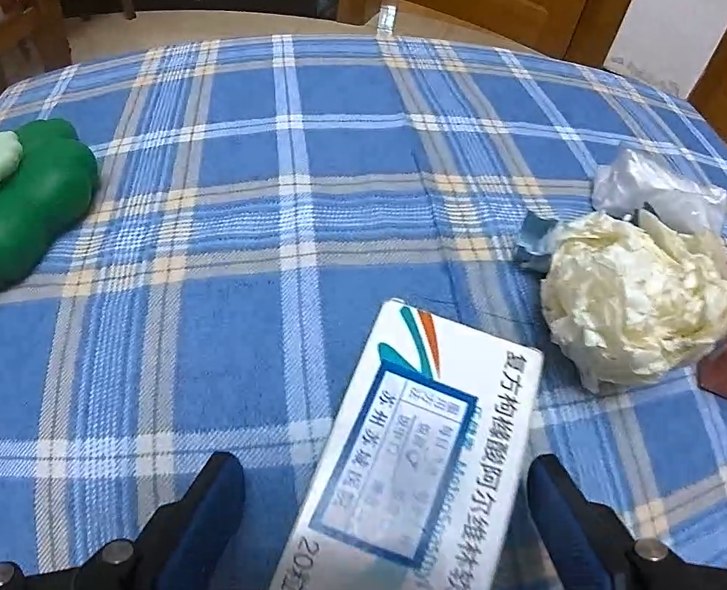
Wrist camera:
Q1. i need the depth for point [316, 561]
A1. Maybe 90 mm.

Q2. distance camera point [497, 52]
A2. Around 282 mm.

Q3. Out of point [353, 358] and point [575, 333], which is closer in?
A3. It's point [575, 333].

